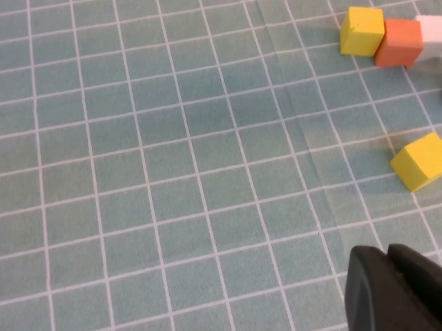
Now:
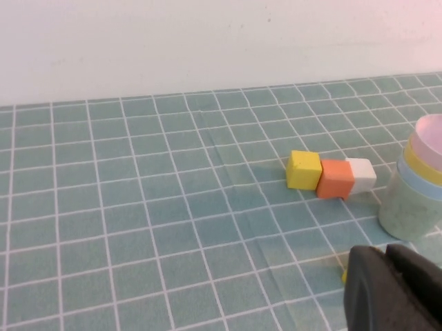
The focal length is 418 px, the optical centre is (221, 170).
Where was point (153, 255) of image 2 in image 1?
[185, 135]
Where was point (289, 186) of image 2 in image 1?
[341, 52]
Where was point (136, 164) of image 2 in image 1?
[163, 26]
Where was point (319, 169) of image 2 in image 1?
[381, 32]
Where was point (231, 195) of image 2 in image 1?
[272, 64]
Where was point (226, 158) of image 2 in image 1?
[269, 14]
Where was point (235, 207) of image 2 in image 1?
[275, 79]
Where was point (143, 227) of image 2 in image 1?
[174, 103]
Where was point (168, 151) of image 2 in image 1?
[200, 8]
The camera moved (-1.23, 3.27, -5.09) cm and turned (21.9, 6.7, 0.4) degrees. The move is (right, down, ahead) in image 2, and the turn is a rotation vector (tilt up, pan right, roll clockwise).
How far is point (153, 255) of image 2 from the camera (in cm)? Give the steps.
Match in image 1: (185, 135)
Lens distortion: small
With the camera's turn undone = (185, 135) rotated by (-21.9, -6.7, -0.4) degrees = (132, 300)
Shift in y = 300 - 255 = 45 px
Pixels from centre = 300 - 170 = 130 px
Depth = (focal length · move down - pixels from centre · move ahead) / shift = (418 · 3.27 - 130 · (-5.09)) / 45 = (1366.86 - (-661.7)) / 45 = 2028.56 / 45 = 45.1 cm
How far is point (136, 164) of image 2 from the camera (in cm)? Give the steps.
Match in image 1: (163, 26)
Lens distortion: small
With the camera's turn undone = (163, 26) rotated by (-21.9, -6.7, -0.4) degrees = (116, 191)
Shift in y = 191 - 164 = 27 px
Pixels from centre = 191 - 170 = 21 px
Depth = (focal length · move down - pixels from centre · move ahead) / shift = (418 · 3.27 - 21 · (-5.09)) / 27 = (1366.86 - (-106.89)) / 27 = 1473.75 / 27 = 54.6 cm
